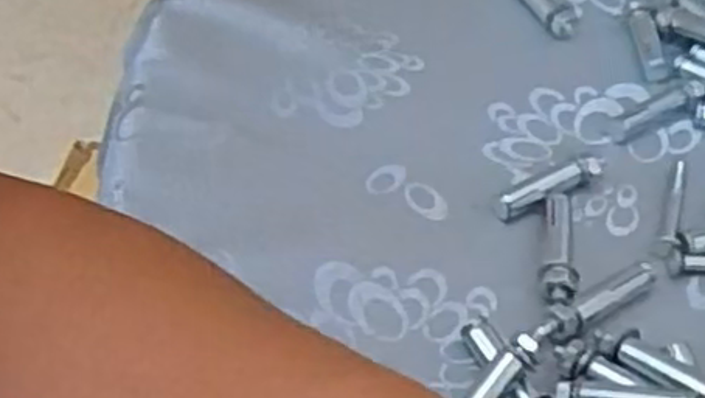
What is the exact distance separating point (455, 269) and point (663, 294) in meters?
0.084

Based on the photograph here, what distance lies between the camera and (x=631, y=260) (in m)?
0.417

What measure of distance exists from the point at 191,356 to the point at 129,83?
0.745ft

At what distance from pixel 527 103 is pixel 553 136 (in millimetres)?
22

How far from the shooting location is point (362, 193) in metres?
0.442

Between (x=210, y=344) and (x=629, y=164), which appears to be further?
(x=629, y=164)

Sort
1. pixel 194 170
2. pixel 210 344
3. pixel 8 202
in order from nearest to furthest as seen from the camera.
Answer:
pixel 210 344 → pixel 8 202 → pixel 194 170

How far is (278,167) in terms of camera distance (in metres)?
0.455

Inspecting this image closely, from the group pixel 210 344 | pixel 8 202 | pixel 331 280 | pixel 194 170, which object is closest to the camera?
pixel 210 344

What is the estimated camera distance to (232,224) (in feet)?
1.417

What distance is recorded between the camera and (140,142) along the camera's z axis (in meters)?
0.462

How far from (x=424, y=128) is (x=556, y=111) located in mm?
65

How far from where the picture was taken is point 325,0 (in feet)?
1.716

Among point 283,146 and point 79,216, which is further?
point 283,146

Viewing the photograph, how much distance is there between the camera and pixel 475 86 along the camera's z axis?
19.06 inches

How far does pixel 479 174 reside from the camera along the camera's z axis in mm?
448

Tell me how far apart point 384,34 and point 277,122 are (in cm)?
7.7

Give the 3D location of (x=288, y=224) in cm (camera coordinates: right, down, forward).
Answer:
(-2.8, 1.1, 43.2)

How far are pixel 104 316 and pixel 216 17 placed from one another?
0.252m

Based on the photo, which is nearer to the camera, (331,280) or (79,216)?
(79,216)

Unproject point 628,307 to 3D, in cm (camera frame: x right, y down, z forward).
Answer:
(10.9, 4.3, 39.7)

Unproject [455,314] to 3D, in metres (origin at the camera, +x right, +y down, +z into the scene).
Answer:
(0.041, 0.046, 0.398)

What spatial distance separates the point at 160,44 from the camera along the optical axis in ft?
1.653
